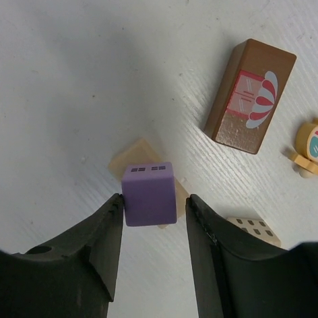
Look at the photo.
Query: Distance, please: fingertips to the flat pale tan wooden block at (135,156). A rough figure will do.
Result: Around 4 cm to the flat pale tan wooden block at (135,156).
